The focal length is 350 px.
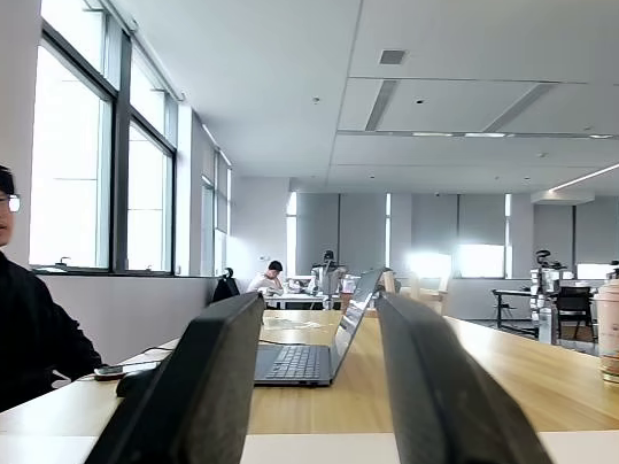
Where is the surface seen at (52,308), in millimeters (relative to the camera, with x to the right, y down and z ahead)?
(-682, 203, 906)

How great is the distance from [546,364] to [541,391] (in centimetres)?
19.6

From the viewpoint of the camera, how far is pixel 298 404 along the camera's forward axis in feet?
1.544

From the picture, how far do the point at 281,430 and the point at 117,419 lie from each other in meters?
0.388

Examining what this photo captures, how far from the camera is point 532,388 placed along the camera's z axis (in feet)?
1.814

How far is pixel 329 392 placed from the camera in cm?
52.1

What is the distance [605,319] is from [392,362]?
727 millimetres

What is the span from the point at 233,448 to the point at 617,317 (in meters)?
0.751

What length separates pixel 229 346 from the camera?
0.069 meters

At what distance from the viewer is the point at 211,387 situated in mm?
61

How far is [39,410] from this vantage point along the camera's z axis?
1.447 feet

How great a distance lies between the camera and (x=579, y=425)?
40.7 cm

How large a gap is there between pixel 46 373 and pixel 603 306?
123.4 centimetres

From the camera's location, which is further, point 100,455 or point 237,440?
point 237,440

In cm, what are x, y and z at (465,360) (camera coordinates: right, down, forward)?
(2.9, 2.4, 6.2)

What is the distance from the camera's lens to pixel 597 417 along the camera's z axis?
42.8 cm

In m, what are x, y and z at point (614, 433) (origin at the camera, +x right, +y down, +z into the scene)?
(0.351, 0.231, 0.375)

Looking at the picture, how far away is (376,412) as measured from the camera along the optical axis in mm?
442
